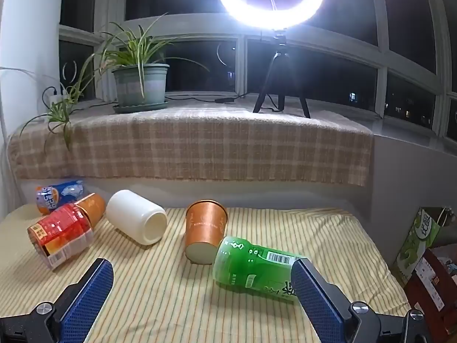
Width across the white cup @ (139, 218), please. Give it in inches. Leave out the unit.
2.7
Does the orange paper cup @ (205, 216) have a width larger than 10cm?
no
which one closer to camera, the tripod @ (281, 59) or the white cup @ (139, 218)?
white cup
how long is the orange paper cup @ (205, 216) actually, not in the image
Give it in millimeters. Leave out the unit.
102
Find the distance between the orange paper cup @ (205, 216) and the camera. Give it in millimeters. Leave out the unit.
345
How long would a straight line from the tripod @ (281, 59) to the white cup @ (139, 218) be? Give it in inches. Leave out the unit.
17.4
